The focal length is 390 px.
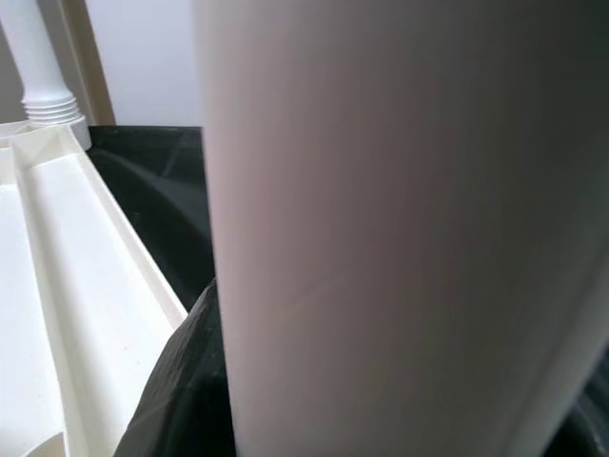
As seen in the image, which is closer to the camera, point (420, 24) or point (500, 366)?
point (420, 24)

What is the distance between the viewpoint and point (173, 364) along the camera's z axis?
0.063m

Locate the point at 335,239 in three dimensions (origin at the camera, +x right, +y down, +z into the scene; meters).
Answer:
(0.004, 0.002, 0.055)

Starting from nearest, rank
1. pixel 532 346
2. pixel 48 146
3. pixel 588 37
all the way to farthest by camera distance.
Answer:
pixel 588 37
pixel 532 346
pixel 48 146

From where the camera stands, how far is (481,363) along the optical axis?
0.062m

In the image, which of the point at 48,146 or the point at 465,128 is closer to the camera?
the point at 465,128

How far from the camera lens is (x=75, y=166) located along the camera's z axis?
408mm

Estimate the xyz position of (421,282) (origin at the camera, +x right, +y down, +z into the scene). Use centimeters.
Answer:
(1.7, 0.8, 5.5)

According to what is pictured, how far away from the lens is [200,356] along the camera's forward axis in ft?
0.208

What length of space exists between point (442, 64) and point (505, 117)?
0.40 inches

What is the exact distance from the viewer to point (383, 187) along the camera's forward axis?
51 millimetres

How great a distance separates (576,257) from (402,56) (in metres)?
0.040

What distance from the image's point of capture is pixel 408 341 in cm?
5.9

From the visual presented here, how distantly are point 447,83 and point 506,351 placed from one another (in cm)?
4.4

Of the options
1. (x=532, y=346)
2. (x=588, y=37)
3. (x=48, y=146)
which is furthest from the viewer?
(x=48, y=146)

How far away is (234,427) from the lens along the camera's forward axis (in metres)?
0.065

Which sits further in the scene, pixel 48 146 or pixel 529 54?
pixel 48 146

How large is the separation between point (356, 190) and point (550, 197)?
0.026 meters

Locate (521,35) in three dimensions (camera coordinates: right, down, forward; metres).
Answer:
(0.024, -0.021, 0.042)

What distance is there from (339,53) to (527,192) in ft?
0.098

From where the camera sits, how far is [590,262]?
0.190 ft

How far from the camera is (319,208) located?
0.054 metres
